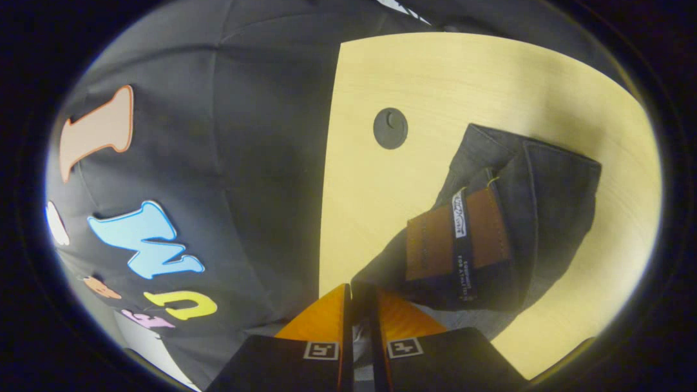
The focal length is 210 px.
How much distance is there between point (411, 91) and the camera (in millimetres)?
210

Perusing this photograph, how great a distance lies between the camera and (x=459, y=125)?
17.7cm

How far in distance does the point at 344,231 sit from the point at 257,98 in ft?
1.191

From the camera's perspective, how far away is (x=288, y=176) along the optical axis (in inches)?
19.71

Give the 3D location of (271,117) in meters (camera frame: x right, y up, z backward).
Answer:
(-0.170, 0.195, -0.400)

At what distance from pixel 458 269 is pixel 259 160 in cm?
45.2

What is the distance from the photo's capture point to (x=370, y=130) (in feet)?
0.913

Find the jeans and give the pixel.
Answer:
[546, 192]

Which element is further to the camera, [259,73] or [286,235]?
[286,235]

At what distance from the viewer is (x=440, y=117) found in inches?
7.51

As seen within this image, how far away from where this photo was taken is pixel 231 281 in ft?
1.934

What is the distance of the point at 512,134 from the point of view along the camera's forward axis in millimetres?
135

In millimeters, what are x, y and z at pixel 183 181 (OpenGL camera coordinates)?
(-358, 36, -340)

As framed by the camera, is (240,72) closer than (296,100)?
Yes

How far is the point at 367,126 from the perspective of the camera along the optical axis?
280 mm

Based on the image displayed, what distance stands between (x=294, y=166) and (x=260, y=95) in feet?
0.698

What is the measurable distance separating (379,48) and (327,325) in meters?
0.346

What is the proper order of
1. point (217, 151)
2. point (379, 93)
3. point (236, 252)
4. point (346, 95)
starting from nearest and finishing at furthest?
point (379, 93), point (346, 95), point (217, 151), point (236, 252)
